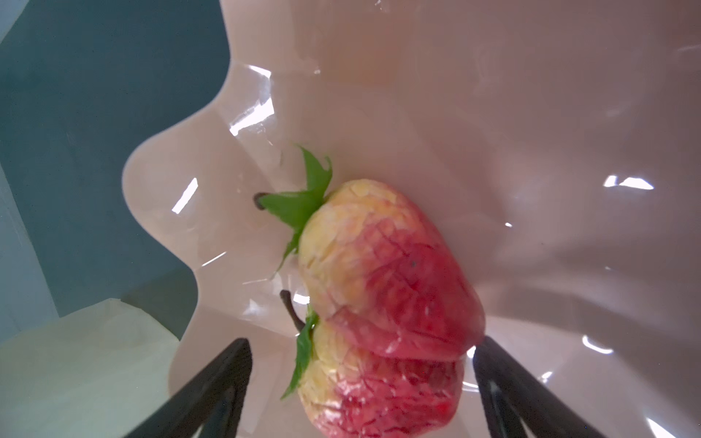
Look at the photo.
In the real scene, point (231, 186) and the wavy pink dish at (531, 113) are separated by 110 millimetres, point to point.
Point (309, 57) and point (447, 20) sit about 42 millimetres from each other.
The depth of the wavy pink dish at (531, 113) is 70 millimetres.
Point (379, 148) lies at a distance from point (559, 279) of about 78 millimetres.
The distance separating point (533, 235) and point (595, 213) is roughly 18 millimetres.
